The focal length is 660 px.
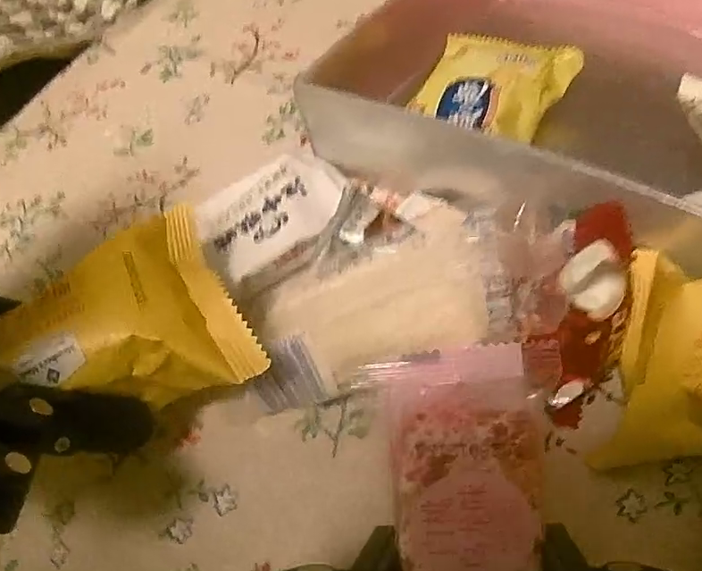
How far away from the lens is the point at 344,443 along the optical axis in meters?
0.211

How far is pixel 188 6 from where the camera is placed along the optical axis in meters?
0.417

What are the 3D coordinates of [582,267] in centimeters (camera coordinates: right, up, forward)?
(5.9, 0.5, 16.4)

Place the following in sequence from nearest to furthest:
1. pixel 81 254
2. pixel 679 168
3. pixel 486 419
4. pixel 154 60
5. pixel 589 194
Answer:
pixel 486 419 → pixel 589 194 → pixel 679 168 → pixel 81 254 → pixel 154 60

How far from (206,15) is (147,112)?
3.87 inches

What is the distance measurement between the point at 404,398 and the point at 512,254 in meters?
0.058

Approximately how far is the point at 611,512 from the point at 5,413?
0.547 feet

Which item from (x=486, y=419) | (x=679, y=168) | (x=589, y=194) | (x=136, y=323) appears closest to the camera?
(x=486, y=419)

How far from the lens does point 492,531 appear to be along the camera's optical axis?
11.9 cm

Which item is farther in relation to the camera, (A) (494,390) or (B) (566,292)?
(B) (566,292)

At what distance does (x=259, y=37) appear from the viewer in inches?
14.60

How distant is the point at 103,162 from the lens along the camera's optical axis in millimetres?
329

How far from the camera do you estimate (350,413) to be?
0.218 metres

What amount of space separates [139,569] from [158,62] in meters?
0.293

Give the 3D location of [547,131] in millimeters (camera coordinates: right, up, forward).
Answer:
(83, 69, 276)

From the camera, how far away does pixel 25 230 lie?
312 mm

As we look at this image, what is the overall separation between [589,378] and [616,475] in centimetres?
3.1

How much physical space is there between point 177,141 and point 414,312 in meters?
0.191

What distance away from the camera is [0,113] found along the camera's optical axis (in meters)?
0.383

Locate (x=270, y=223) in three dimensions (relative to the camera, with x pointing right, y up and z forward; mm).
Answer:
(-31, 24, 253)

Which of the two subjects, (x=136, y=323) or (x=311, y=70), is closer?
(x=136, y=323)

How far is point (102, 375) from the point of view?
185mm

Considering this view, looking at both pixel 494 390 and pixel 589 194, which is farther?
pixel 589 194
